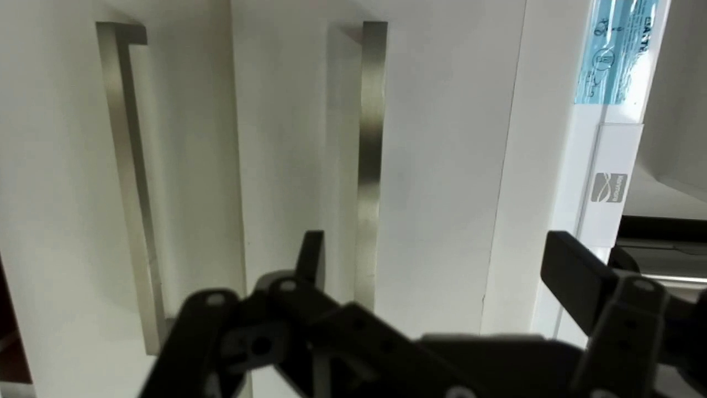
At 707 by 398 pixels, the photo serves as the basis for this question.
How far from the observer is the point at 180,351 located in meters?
0.089

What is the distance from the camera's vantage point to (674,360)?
11.5 cm

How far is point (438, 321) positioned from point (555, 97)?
16.1cm

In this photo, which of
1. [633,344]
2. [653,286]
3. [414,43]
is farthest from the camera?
[414,43]

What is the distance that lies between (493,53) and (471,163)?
64 mm

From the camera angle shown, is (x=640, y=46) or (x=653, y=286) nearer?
(x=653, y=286)

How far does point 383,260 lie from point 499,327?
0.306ft

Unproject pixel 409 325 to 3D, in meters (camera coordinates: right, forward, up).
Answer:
(0.037, 0.282, -0.087)

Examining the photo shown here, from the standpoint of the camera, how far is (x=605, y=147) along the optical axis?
0.391m

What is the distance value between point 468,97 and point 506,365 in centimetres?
18.3

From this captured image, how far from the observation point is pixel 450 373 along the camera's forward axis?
0.074 m

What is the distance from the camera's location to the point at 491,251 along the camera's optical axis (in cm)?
26.4

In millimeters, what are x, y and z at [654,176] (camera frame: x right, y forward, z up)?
(627, 851, 51)

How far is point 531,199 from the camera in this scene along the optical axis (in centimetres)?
25.3

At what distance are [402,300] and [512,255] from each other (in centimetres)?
7.8

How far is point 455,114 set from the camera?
0.242 meters

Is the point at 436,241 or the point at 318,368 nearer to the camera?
the point at 318,368

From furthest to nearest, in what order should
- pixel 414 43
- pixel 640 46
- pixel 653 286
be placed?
pixel 640 46
pixel 414 43
pixel 653 286

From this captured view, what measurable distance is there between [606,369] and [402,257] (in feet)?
0.638

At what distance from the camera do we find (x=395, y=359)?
8.0cm

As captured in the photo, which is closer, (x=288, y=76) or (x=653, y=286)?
(x=653, y=286)

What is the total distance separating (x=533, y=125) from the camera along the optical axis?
24.0cm

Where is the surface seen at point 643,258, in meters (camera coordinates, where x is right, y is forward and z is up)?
(0.565, 0.799, -0.115)
